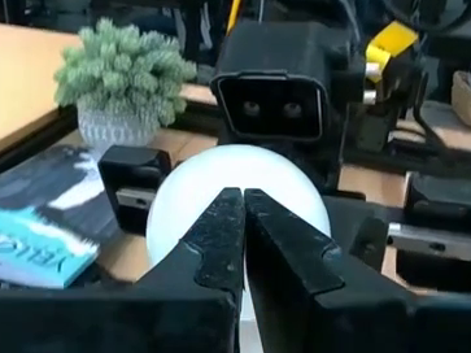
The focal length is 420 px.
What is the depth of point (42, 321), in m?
0.034
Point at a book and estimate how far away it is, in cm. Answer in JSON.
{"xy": [20, 229], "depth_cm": 32.1}
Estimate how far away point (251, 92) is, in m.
0.173
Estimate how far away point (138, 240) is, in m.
0.359
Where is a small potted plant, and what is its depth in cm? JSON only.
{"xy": [123, 73], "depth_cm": 43.6}
